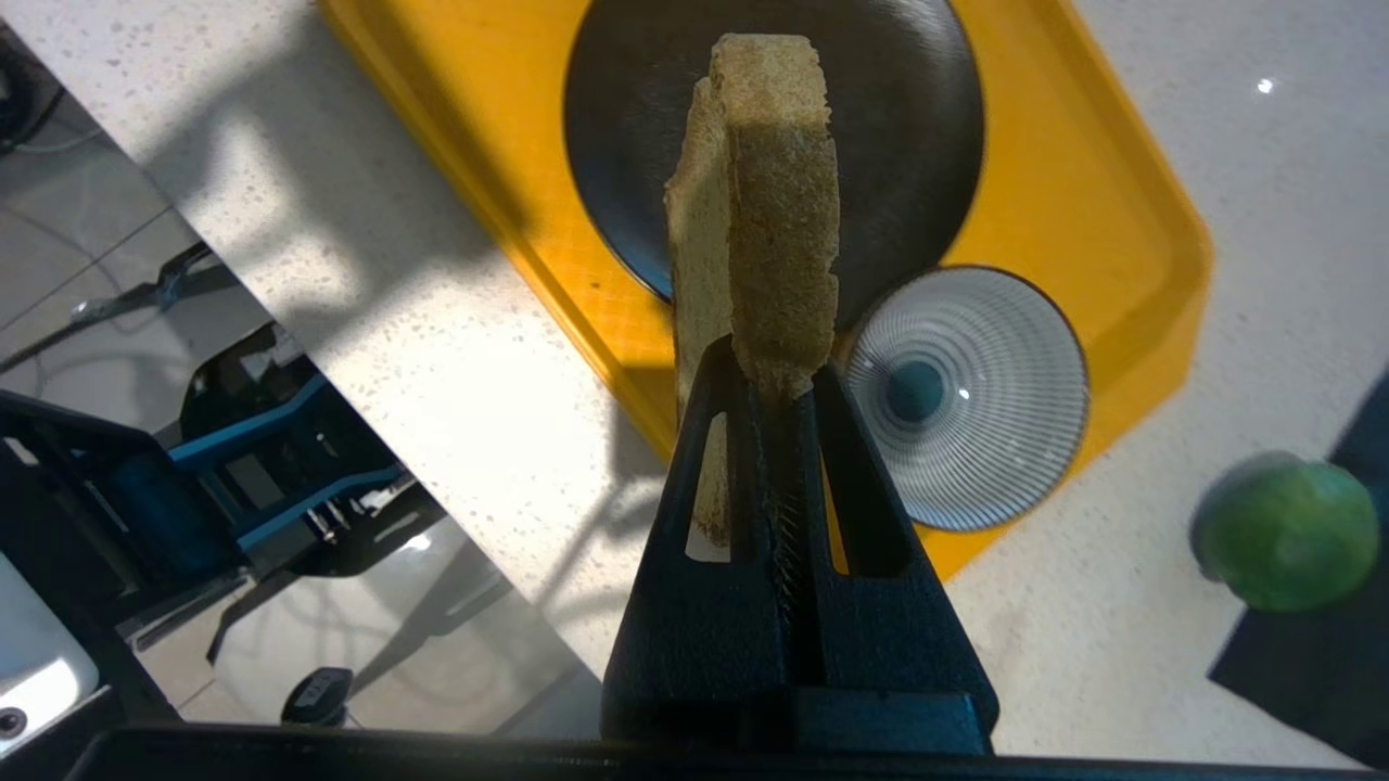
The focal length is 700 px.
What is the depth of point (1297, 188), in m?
0.372
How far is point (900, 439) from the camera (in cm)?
33.2
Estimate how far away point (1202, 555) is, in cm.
37.6
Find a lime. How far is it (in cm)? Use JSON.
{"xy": [1286, 530], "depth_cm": 34.3}
